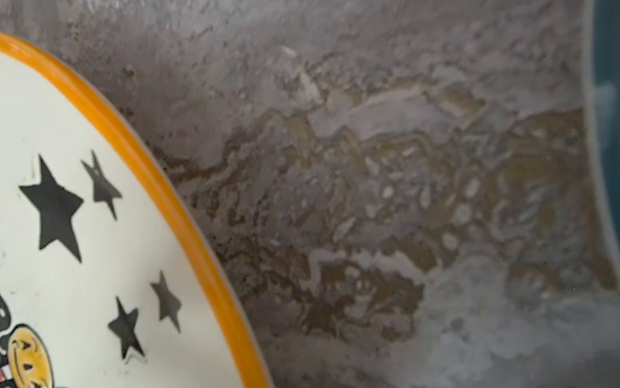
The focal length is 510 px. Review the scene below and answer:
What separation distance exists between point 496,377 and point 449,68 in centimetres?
4.9

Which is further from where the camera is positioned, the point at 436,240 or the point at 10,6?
the point at 10,6

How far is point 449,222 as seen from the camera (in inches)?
3.68

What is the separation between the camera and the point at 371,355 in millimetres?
102

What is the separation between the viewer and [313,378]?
108 mm

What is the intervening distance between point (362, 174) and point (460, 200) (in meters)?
0.017

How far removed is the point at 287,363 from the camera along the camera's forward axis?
0.111 meters

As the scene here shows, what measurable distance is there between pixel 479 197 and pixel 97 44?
0.099m

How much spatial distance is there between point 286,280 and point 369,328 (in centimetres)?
1.9

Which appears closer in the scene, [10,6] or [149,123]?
[149,123]

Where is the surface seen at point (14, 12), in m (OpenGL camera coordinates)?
(-0.090, 0.052, -0.144)

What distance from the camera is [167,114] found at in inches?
4.73

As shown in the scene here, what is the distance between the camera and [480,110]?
90 mm

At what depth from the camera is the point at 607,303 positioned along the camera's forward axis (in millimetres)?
85

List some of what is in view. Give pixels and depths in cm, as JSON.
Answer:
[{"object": "star plate", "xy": [68, 315], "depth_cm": 12.1}]

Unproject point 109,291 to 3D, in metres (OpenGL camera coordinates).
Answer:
(-0.047, -0.021, -0.112)

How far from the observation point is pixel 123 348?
0.112 m

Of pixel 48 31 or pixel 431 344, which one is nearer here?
pixel 431 344
